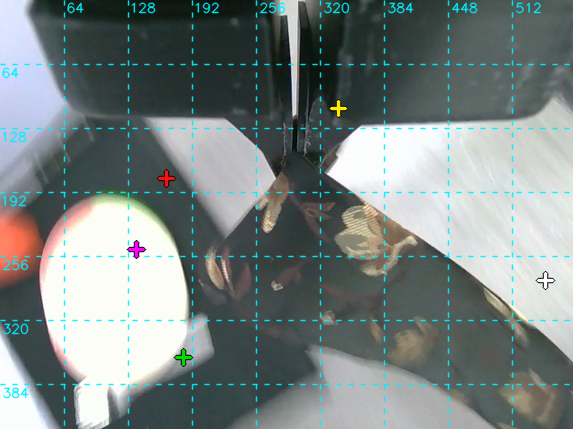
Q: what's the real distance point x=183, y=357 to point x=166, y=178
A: The estimated distance from point x=166, y=178 to point x=183, y=357 is 21.5 cm.
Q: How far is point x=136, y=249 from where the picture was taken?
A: The distance from the camera to point x=136, y=249 comes out to 42.3 cm.
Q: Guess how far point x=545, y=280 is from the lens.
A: Point x=545, y=280 appears at a camera distance of 33.4 cm.
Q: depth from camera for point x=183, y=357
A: Point x=183, y=357 lies at roughly 40.7 cm from the camera.
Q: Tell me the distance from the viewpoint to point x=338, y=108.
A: The distance between the lens and point x=338, y=108 is 4.2 cm.
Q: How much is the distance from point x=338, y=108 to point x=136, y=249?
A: The distance separating point x=338, y=108 and point x=136, y=249 is roughly 42.8 cm.
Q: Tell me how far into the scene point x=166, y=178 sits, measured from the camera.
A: Point x=166, y=178 appears at a camera distance of 43.1 cm.
